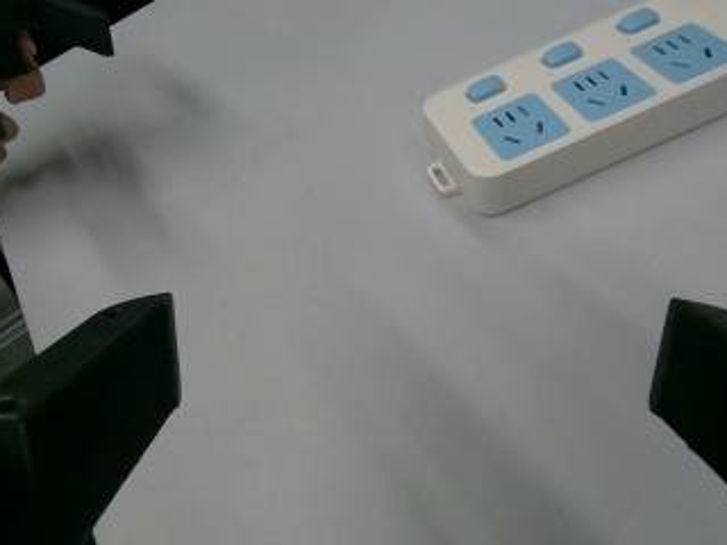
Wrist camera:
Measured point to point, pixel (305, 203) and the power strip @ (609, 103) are 6.2 inches apart.
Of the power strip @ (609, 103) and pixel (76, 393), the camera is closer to pixel (76, 393).
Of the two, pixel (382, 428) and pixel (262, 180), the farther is pixel (262, 180).
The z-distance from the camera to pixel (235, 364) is 9.2 inches.
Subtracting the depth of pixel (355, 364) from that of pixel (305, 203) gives 2.4 inches.
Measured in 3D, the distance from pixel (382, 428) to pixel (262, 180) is 6.7 inches.
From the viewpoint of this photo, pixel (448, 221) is 9.7 inches away.
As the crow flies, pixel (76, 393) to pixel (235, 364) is 6.7 inches.
